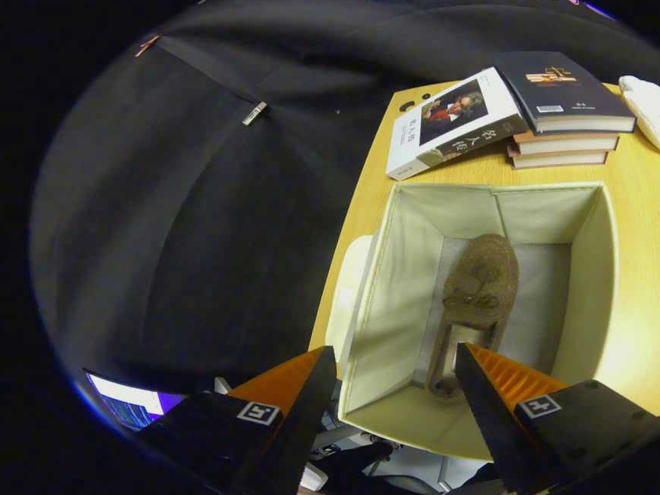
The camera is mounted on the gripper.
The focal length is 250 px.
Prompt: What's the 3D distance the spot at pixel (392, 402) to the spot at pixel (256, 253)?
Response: I get 0.664 m.

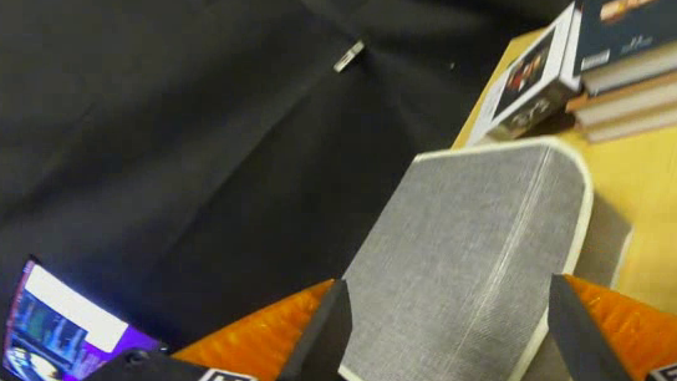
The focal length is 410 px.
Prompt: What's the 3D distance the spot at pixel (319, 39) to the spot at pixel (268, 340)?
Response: I get 1.096 m.

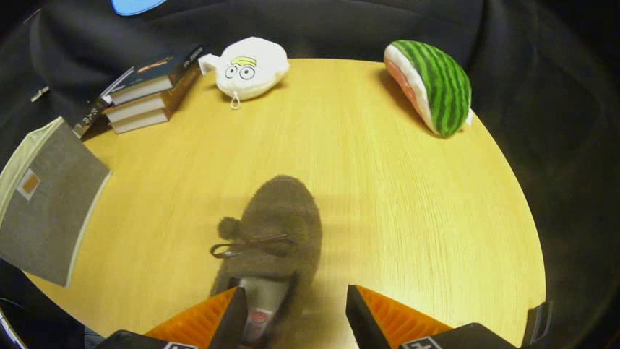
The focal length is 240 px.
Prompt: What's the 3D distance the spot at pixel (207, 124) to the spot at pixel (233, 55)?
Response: I get 0.178 m.

